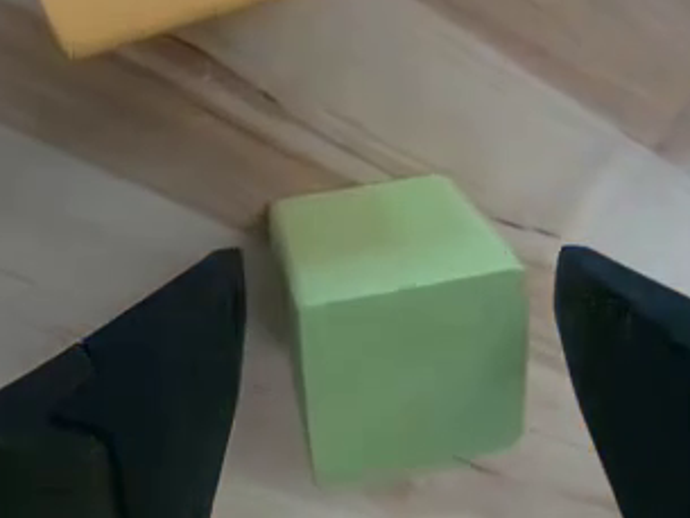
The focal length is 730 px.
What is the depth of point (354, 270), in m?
0.094
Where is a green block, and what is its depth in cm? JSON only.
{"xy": [399, 320], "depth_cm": 9.1}
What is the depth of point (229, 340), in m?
0.093
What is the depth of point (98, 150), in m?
0.107
